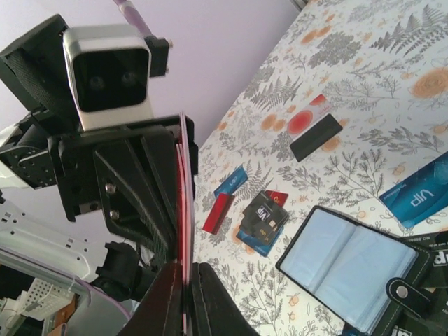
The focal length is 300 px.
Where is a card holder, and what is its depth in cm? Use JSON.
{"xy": [341, 259], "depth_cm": 34.1}
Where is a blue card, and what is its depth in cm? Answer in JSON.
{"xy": [444, 181], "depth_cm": 31.2}
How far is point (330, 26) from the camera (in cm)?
64.3
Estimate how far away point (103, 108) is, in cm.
18.2
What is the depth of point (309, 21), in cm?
73.0
